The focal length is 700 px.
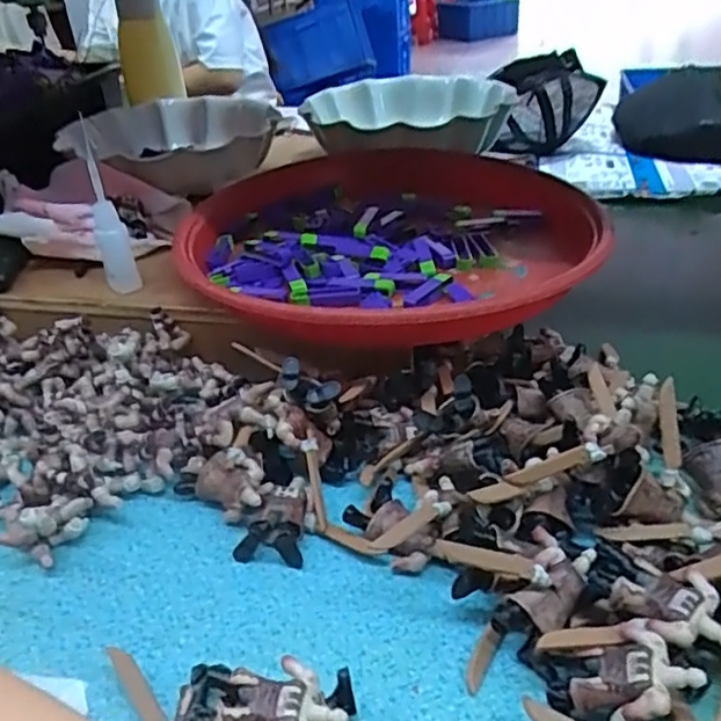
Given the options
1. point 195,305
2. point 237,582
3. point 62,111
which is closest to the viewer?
point 237,582

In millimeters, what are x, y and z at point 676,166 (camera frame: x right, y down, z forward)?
(386, -237, 857)

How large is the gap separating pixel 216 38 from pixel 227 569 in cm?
139.0

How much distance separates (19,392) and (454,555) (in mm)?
323

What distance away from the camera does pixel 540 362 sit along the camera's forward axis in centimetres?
52.0

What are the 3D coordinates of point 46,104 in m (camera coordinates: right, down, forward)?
(-0.327, -0.266, 0.731)

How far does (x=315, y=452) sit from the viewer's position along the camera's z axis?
415 mm

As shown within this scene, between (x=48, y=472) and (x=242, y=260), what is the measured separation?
21.0cm

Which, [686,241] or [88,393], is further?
[686,241]

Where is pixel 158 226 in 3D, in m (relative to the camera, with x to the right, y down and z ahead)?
(-0.170, -0.113, 0.591)

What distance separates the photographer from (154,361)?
48.6 centimetres

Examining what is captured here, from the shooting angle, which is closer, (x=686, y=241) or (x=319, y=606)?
(x=319, y=606)

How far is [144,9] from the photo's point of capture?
798 mm

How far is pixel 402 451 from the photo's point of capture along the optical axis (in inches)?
16.64

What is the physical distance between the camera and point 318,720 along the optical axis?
279 millimetres

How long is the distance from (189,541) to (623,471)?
23.9cm

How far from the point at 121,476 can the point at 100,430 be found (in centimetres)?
3.2

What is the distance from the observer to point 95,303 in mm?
528

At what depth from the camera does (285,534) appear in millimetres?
378

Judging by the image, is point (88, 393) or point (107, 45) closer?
point (88, 393)

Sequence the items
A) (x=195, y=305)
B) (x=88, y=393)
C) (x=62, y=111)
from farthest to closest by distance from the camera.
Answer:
(x=62, y=111)
(x=195, y=305)
(x=88, y=393)

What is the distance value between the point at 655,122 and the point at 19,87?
0.778m

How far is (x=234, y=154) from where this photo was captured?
666mm
